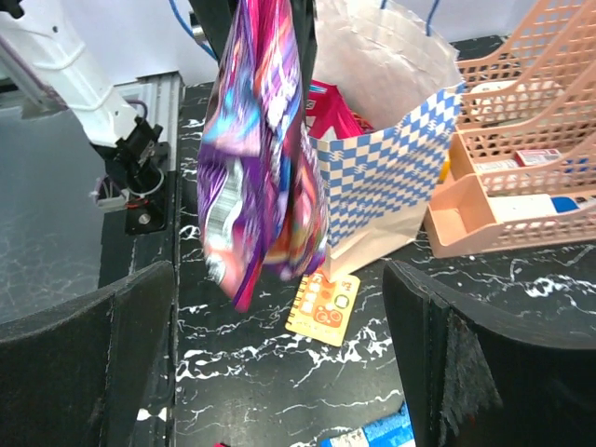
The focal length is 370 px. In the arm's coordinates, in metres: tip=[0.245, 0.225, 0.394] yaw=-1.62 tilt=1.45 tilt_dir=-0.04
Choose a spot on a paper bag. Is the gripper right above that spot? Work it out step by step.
Paper bag: pixel (396, 74)
Where the gripper would land: (278, 268)
Gap right in the image ≈ 0.128 m
Gap up in the image ≈ 0.348 m
Image right, in the arm's axes = (cos(yaw), sin(yaw)) = (cos(-1.62), sin(-1.62)) = (-0.049, -0.999)
Image up, in the arm's axes = (-sin(yaw), cos(yaw)) = (0.999, -0.049)
Move = gap right × image right + gap up × image up = 0.128 × (-0.049, -0.999) + 0.348 × (0.999, -0.049) = (0.341, -0.145) m
New position = tip + move = (0.245, 0.225) + (0.341, -0.145) = (0.586, 0.080) m
Length of the move = √(0.341² + (-0.145)²) = 0.371 m
Lined up (within 0.02 m)? 0.371 ≥ 0.02, so no
